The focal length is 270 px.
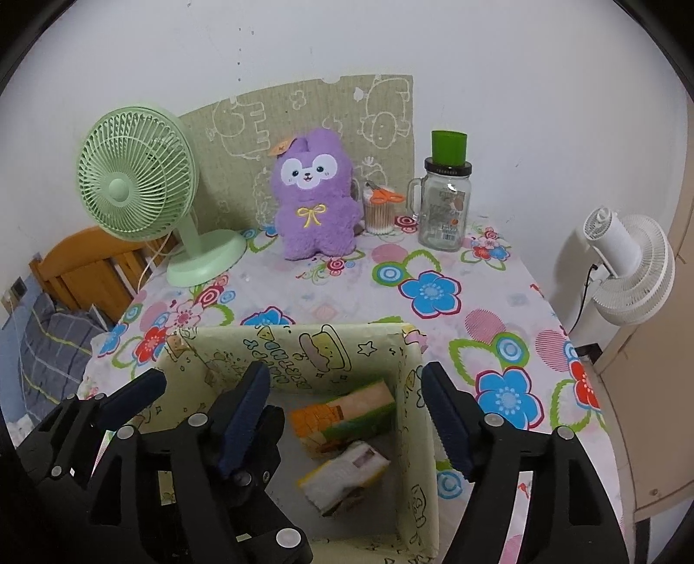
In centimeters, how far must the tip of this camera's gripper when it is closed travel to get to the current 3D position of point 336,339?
5.4

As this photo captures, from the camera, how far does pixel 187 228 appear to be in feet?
1.328

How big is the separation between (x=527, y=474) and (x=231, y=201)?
0.636 meters

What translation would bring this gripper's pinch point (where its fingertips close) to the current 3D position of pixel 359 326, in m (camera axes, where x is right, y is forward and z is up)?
(0.009, 0.050, 0.017)

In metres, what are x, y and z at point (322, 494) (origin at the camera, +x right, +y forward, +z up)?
(-0.012, 0.113, -0.104)

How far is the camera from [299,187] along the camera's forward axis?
380 millimetres

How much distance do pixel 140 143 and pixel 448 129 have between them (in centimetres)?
49.3

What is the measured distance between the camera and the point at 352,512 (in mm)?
158

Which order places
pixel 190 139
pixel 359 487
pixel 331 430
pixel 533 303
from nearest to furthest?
pixel 359 487, pixel 331 430, pixel 190 139, pixel 533 303

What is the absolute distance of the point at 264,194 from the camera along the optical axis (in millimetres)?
492

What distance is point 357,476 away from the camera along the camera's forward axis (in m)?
0.119

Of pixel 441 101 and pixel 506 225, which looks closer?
pixel 441 101

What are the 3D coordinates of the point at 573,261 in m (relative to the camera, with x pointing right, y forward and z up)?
(0.662, 0.557, 0.105)

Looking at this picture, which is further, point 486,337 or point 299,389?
point 486,337

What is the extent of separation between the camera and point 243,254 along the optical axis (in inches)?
18.25

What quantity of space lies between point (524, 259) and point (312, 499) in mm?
694

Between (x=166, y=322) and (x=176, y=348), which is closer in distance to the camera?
(x=176, y=348)

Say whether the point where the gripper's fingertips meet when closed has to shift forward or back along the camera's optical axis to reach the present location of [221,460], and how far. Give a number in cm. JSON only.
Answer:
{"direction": "back", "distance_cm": 6.9}

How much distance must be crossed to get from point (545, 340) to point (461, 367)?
12.6cm

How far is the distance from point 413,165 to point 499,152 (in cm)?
18.5

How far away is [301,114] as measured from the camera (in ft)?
1.275

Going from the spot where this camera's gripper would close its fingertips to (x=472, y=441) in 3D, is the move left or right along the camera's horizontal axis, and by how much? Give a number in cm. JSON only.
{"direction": "right", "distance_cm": 3.7}

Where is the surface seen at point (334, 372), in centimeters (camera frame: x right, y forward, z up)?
(-0.8, 20.3, -5.9)

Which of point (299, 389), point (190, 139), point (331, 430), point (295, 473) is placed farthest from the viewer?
point (190, 139)

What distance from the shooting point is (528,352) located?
250mm

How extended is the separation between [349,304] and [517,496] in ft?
0.955

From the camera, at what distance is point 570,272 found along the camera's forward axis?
1.915ft
